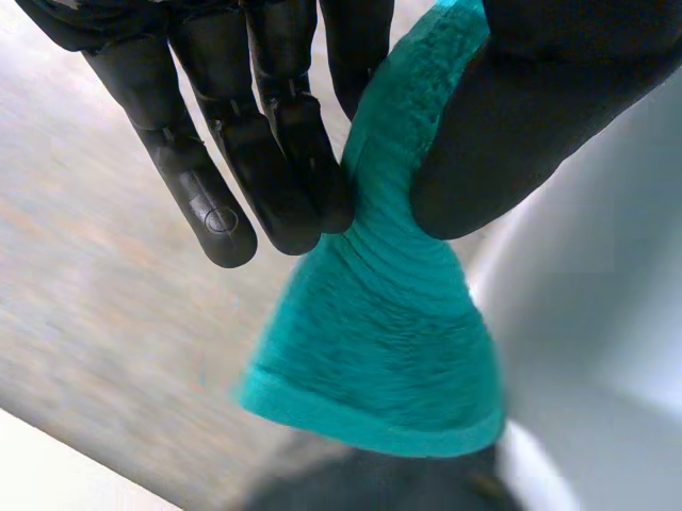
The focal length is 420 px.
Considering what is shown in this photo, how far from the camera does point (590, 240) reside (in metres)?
0.397

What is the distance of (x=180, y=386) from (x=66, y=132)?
39.0 cm

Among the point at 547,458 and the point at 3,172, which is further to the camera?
the point at 3,172

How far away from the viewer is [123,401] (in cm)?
57.5

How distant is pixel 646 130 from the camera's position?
0.416 meters

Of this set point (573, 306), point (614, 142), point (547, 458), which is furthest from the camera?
point (614, 142)

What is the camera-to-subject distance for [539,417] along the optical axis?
1.066 feet

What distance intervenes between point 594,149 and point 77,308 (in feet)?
2.293

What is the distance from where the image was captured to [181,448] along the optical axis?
0.583 metres

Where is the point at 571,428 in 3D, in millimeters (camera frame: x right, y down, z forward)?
(161, 119, 291)

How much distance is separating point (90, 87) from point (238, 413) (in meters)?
0.506

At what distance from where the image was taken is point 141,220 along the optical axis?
23.08 inches

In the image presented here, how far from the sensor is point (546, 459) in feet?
0.970

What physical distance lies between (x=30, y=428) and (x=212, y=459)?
236 millimetres

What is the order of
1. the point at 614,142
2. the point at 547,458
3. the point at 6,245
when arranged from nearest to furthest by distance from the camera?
the point at 547,458 < the point at 614,142 < the point at 6,245

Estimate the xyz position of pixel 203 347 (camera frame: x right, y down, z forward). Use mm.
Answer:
(-197, 125, 591)

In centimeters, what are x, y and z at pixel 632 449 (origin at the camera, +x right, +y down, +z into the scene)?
(17.0, 11.2, 24.3)

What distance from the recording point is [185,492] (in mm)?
582

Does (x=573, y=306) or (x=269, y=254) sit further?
(x=269, y=254)

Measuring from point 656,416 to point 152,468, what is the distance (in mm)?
594

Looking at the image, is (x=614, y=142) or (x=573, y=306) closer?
(x=573, y=306)

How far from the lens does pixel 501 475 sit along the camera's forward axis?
326mm

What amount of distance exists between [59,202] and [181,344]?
0.848 feet
